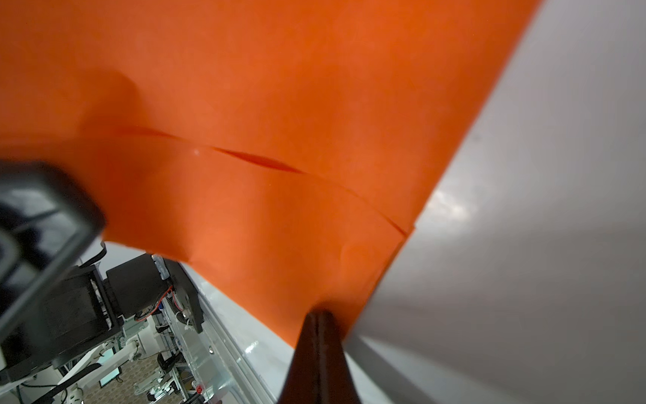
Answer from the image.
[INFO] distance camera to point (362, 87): 46 mm
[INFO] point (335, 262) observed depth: 77 mm
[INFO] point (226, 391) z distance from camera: 297 mm
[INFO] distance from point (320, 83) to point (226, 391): 350 mm
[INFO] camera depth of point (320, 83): 48 mm
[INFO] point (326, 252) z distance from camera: 77 mm
